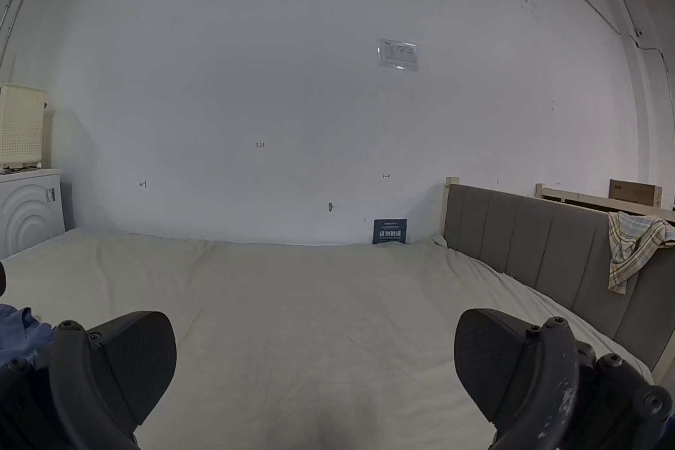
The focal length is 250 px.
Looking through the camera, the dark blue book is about 122.4 cm away.
